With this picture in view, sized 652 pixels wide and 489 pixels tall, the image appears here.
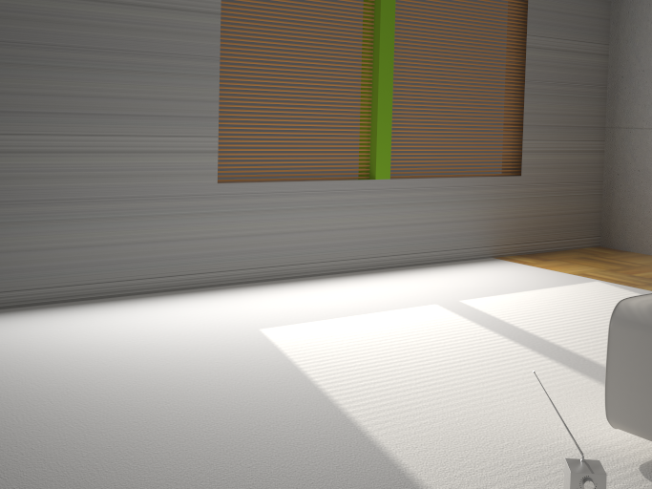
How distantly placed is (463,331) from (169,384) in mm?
1655

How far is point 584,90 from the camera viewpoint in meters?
7.27

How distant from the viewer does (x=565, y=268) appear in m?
6.45

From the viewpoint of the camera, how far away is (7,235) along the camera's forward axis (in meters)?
4.73

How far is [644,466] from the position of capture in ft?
9.14

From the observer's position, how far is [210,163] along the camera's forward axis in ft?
17.5

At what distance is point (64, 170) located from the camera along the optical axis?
4.85m

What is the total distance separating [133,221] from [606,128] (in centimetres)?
448

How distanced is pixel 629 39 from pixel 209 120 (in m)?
4.03

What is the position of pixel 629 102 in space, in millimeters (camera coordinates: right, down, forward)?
(2675, -1243, 7255)

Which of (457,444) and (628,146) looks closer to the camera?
(457,444)

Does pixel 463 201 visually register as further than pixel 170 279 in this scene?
Yes

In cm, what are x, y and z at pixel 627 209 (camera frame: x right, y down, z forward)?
(267, -31, 737)

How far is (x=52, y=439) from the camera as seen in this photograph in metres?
2.94

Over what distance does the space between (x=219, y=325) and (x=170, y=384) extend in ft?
3.26

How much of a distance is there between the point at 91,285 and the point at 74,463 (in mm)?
2401

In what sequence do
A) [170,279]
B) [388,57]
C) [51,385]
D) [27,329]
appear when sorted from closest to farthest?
[51,385] → [27,329] → [170,279] → [388,57]

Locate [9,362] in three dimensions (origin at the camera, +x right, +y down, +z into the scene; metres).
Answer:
(-1.38, 0.51, 3.80)

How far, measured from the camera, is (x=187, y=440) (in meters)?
2.95

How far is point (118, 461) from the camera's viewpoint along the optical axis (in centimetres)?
277

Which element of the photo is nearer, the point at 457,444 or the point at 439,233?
the point at 457,444

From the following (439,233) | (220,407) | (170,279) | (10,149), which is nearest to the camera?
(220,407)

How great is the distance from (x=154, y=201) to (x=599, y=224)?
4.28m
